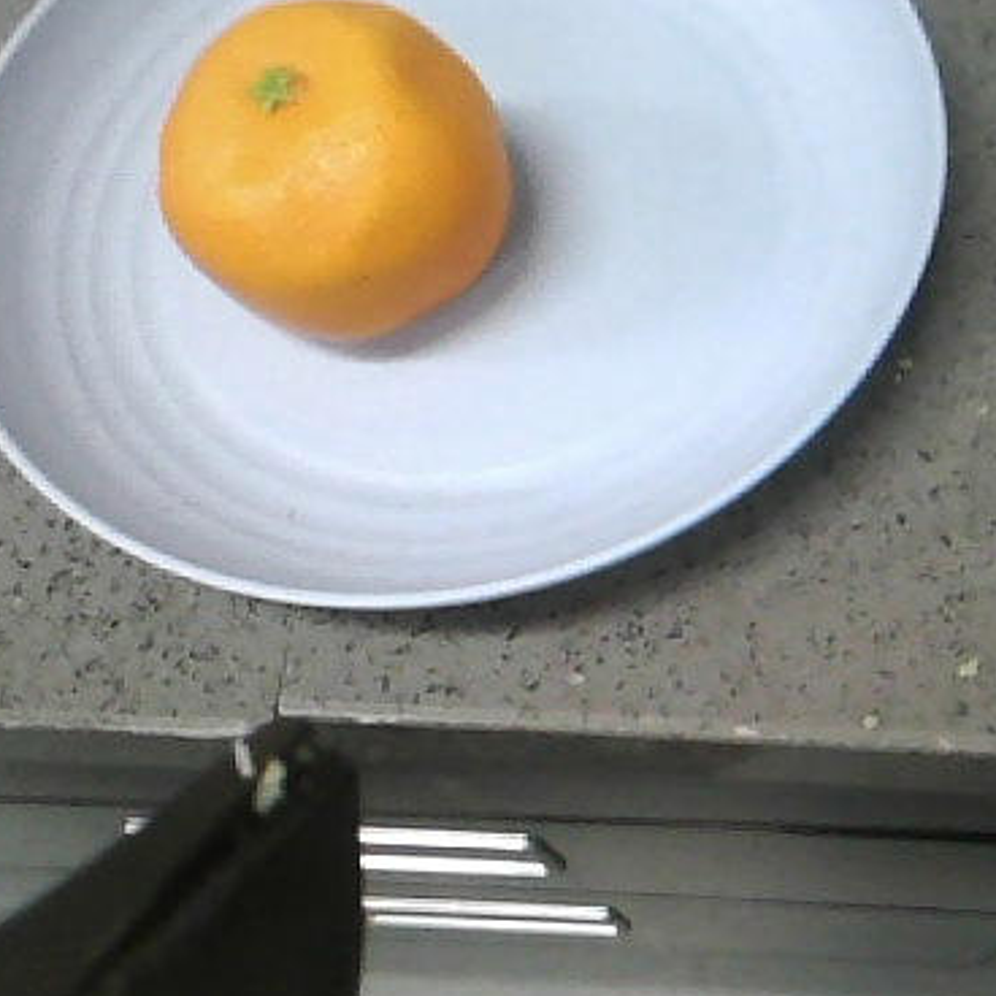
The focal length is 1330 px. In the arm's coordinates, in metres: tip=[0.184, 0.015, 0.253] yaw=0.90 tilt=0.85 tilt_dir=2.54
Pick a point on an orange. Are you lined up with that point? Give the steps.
Orange: at (334, 171)
Spot straight below the gripper: (795, 990)
Gap right in the picture ≈ -0.081 m
Gap up in the picture ≈ 0.147 m
Picture right, in the arm's axes = (cos(yaw), sin(yaw)) = (cos(0.90), sin(0.90)) = (0.622, 0.783)
Picture up, in the arm's axes = (-sin(yaw), cos(yaw)) = (-0.783, 0.622)
Move = gap right * picture right + gap up * picture up = -0.081 * (0.622, 0.783) + 0.147 * (-0.783, 0.622) = (-0.165, 0.028) m
Target = tip + move = (0.184, 0.015) + (-0.165, 0.028) = (0.019, 0.043) m
Length of the move = sqrt((-0.165)^2 + 0.028^2) = 0.167 m
Lined up (within 0.02 m)? 0.167 >= 0.02, so no
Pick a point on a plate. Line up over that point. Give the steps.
Plate: at (694, 44)
Spot straight below the gripper: (795, 990)
Gap right in the picture ≈ -0.013 m
Gap up in the picture ≈ 0.223 m
Picture right, in the arm's axes = (cos(yaw), sin(yaw)) = (cos(0.90), sin(0.90)) = (0.622, 0.783)
Picture up, in the arm's axes = (-sin(yaw), cos(yaw)) = (-0.783, 0.622)
Move = gap right * picture right + gap up * picture up = -0.013 * (0.622, 0.783) + 0.223 * (-0.783, 0.622) = (-0.183, 0.129) m
Target = tip + move = (0.184, 0.015) + (-0.183, 0.129) = (0.001, 0.144) m
Length of the move = sqrt((-0.183)^2 + 0.129^2) = 0.224 m
Already lined up (within 0.02 m)? 0.224 >= 0.02, so no
